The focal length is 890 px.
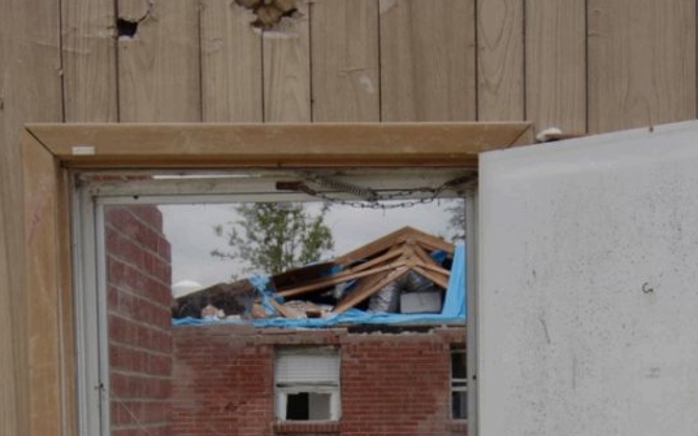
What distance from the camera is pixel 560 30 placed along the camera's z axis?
1.96 m

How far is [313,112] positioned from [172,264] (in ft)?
1.68

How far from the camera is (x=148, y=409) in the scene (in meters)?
2.11

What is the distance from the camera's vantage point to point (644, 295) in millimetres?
1615

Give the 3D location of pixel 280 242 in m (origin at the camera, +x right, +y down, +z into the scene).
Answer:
(-0.16, 0.06, 2.13)

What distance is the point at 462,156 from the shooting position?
1968 millimetres

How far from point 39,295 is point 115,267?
0.72ft

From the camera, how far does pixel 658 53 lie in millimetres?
1947

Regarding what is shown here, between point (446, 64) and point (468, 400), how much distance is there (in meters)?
0.78

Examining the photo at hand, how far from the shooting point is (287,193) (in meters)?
2.11

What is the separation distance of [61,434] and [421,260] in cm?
89

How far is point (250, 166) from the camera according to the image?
205 centimetres

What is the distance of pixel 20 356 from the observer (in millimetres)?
1974

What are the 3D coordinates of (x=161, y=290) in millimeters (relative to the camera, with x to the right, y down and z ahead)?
(-447, 173, 2150)

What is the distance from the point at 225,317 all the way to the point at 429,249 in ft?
1.69

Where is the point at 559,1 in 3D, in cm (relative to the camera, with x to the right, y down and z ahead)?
(46, -48, 197)

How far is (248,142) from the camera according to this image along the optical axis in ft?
6.43

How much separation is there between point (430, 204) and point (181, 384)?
733 millimetres
